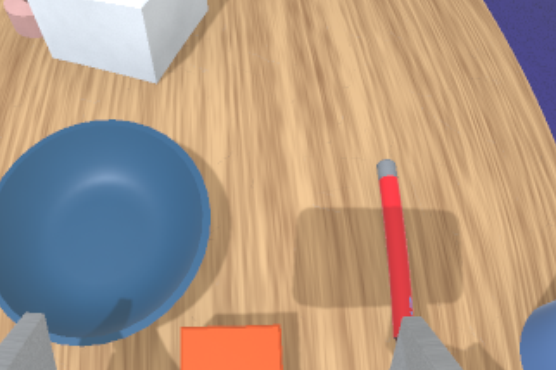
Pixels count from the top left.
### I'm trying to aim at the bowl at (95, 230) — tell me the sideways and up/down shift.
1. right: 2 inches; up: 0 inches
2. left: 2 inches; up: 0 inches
2

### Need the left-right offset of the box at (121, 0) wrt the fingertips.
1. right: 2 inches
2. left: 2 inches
2

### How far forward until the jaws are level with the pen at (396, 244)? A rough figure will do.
2 inches.

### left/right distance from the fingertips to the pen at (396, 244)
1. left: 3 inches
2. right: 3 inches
2

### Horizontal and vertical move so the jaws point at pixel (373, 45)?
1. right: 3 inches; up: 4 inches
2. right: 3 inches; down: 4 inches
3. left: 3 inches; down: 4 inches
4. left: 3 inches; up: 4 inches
1

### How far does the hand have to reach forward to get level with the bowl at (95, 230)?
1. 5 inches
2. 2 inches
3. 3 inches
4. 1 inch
3

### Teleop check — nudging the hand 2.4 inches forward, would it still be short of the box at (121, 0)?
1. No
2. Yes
2

